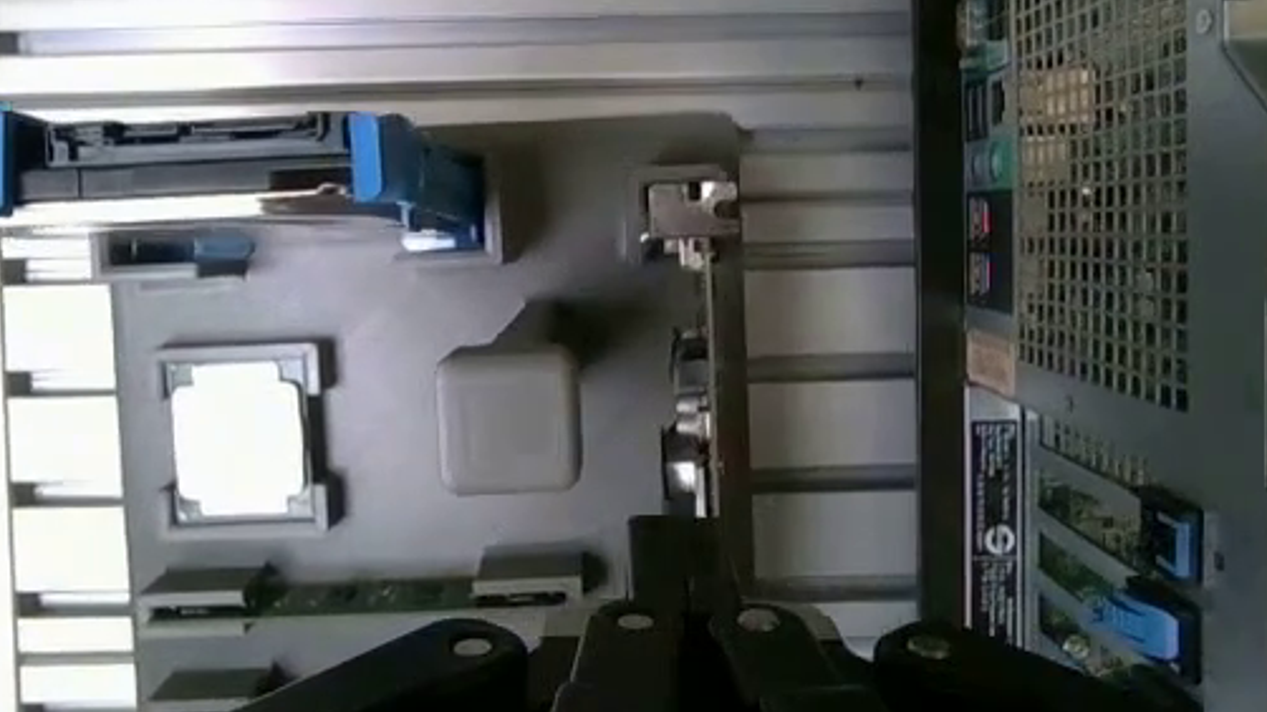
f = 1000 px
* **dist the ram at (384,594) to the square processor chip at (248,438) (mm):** 68
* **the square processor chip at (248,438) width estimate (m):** 0.04
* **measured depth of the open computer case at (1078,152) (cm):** 25
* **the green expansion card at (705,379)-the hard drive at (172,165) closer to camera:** hard drive
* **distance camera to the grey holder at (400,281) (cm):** 34
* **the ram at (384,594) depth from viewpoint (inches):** 13
